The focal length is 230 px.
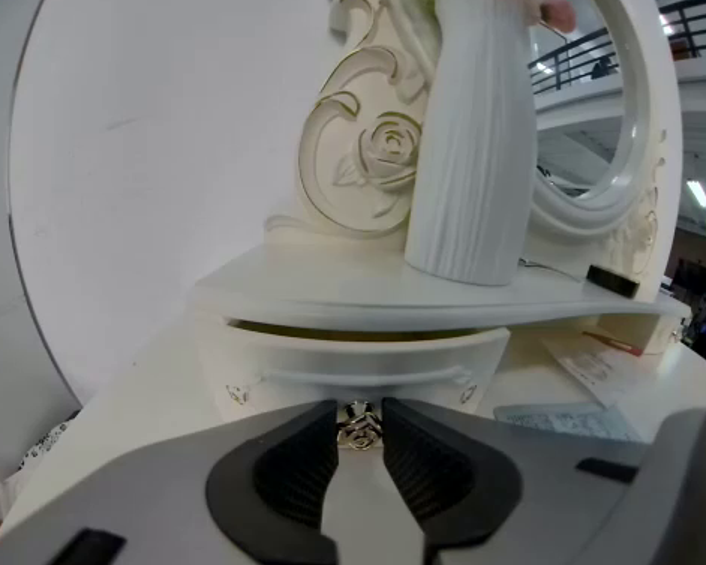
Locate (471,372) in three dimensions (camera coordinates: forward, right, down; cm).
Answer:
(10.8, 6.4, 4.9)

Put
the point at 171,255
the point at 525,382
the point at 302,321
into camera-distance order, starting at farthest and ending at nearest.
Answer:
the point at 171,255 → the point at 525,382 → the point at 302,321

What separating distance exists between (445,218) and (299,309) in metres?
0.10

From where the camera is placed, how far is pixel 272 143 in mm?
188

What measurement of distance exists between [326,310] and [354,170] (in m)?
0.14

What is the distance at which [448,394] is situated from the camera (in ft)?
0.35

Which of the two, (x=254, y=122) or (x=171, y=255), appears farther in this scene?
(x=171, y=255)

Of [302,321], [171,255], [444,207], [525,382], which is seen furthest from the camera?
[171,255]

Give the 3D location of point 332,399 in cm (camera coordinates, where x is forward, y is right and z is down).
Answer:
(10.0, -1.0, 5.6)

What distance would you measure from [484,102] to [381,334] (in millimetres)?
151

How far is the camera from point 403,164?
178 millimetres

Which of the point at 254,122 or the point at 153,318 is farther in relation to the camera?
the point at 153,318

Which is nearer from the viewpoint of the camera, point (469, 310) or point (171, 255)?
point (469, 310)

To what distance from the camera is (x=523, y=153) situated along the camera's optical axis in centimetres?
11.2

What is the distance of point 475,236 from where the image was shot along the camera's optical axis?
0.426 ft

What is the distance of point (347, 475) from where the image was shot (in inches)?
4.33

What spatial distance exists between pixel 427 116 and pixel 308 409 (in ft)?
0.66

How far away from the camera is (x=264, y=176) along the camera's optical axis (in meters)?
0.20

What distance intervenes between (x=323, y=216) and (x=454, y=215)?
4.65 inches

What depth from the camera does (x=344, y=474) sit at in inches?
4.36

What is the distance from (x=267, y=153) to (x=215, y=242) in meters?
0.10

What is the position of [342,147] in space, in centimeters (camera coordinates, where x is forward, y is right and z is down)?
(18.7, -1.0, -12.1)

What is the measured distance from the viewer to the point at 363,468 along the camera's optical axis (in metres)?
0.11
